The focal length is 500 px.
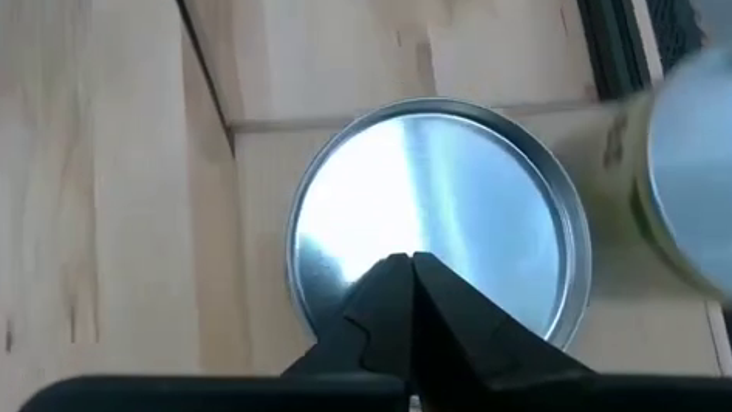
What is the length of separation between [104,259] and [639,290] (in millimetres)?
219

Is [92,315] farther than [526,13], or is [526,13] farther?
[526,13]

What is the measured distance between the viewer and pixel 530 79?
0.284 metres

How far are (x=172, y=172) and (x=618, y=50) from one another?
0.815ft

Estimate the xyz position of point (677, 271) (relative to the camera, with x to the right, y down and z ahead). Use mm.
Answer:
(77, 16, 126)

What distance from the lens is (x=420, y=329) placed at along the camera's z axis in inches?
3.44

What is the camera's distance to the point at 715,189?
12.2cm

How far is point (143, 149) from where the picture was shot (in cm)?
24.3

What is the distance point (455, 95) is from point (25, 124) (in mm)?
217

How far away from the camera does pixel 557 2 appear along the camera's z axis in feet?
0.971

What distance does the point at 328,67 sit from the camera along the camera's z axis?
0.873 feet

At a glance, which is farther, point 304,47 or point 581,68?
point 581,68

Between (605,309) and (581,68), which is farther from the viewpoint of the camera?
(581,68)

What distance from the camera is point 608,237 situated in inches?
5.58

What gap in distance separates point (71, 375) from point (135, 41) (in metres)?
0.163

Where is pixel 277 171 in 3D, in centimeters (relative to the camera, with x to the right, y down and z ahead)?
(-3.6, -1.4, 20.6)

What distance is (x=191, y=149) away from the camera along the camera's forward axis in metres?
0.247

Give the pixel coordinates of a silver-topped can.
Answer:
(440, 226)
